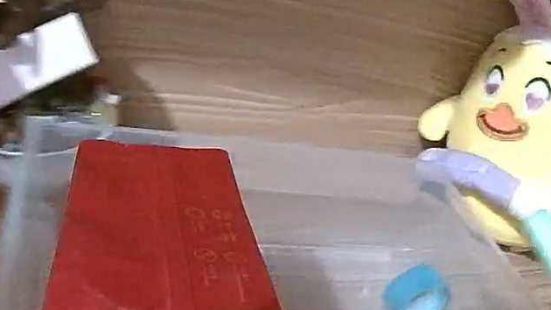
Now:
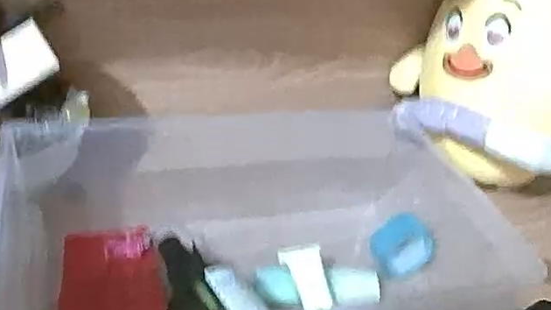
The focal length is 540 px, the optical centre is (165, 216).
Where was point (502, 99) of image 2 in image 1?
[533, 163]
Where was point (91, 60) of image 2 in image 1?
[125, 62]
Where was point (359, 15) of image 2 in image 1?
[399, 56]
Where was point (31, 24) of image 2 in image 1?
[72, 16]
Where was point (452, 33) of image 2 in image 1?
[490, 89]
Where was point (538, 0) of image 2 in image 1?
out of view
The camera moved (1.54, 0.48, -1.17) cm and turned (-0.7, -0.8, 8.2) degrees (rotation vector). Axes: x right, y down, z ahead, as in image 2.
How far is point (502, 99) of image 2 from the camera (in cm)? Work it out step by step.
Same point in image 1: (533, 163)
Lens distortion: too large to triangulate
Estimated depth ≈ 32.8 cm
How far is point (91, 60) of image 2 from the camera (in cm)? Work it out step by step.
Same point in image 1: (125, 62)
Lens distortion: small
Corrected for the turn = (125, 62) rotated by (0.7, 0.8, -8.2) degrees = (110, 62)
Disparity in x = 110 - 91 = 19 px
Pixels from centre = 110 - 165 = -55 px
Depth = (focal length · move right - pixels from centre · move ahead) / disparity = (540 · 1.54 - (-55) · (-1.17)) / 19 = (831.6 - 64.35) / 19 = 767.25 / 19 = 40.4 cm
